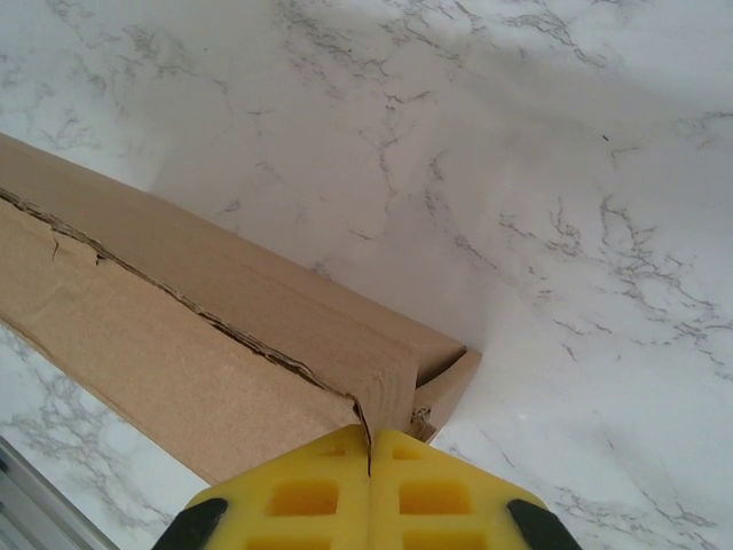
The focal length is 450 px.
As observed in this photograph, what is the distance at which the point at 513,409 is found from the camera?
25.6cm

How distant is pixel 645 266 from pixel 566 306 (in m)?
0.04

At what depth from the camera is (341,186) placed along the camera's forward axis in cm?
30.4

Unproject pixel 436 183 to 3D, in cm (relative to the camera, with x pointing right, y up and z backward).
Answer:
(4.4, 5.9, -28.2)

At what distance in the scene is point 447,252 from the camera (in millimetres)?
276

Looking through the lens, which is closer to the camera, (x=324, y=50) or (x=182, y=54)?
(x=324, y=50)

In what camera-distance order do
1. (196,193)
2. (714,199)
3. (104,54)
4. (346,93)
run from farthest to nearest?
1. (104,54)
2. (196,193)
3. (346,93)
4. (714,199)

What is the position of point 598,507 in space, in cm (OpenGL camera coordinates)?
(12.4, -12.1, -23.8)

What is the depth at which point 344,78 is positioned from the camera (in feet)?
1.02

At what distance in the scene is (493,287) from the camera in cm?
26.5

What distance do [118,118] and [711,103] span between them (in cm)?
42.0

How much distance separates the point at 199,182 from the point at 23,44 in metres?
0.27

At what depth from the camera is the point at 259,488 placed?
0.227 ft

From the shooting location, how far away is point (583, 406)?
24.4 centimetres

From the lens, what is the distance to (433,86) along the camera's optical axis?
0.29 metres

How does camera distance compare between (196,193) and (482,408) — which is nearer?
(482,408)

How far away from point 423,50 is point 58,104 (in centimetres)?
33.6

